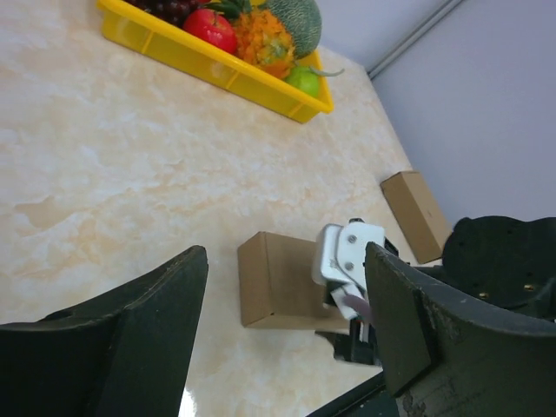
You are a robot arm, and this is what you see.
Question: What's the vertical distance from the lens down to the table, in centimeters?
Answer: It's 32.2 centimeters up.

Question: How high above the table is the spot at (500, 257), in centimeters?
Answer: Its height is 26.0 centimeters.

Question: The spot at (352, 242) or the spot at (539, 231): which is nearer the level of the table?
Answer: The spot at (352, 242) is lower.

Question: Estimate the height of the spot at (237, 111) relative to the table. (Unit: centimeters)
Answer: Its height is 0.0 centimeters.

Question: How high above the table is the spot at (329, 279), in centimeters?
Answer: Its height is 16.9 centimeters.

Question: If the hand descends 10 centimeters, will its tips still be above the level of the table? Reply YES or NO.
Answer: YES

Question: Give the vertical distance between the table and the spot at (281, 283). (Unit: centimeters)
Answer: It's 5.7 centimeters up.

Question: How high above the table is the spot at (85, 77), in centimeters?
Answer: It's 0.0 centimeters up.

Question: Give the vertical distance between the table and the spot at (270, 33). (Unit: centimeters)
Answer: Its height is 9.7 centimeters.

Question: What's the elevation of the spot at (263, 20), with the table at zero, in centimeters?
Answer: It's 9.8 centimeters up.

